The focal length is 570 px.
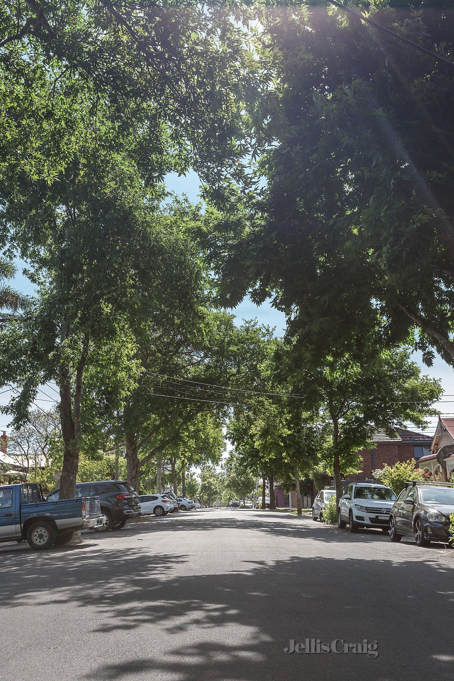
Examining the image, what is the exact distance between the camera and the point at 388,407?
2812cm

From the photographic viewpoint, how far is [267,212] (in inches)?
461

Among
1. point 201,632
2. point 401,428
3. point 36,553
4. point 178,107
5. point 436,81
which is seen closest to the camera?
point 201,632

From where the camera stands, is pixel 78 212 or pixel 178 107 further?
pixel 78 212

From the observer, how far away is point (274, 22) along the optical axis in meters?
9.78

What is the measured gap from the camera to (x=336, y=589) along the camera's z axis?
7.35 metres

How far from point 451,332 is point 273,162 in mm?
6503

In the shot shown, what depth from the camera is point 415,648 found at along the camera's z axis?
470cm

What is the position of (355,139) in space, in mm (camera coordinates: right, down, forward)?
(2024, -3156, 8945)

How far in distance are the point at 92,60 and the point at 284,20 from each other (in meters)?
3.67

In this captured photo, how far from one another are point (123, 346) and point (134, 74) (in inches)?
432

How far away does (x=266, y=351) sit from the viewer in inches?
1319

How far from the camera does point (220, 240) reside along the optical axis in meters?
13.1

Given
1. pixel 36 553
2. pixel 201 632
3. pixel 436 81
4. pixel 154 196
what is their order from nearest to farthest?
pixel 201 632, pixel 436 81, pixel 36 553, pixel 154 196

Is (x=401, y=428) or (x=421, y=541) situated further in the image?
(x=401, y=428)

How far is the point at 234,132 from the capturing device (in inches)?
431

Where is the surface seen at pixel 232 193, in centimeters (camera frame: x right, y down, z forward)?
(11, -319, 1233)

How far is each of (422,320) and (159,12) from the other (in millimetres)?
8455

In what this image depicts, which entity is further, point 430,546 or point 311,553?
point 430,546

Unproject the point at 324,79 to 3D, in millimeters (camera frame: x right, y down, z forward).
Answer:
(1736, -4631, 10109)

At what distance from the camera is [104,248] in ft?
48.2

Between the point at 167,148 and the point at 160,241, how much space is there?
13.1 feet

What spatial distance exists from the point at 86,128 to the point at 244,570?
10110 millimetres
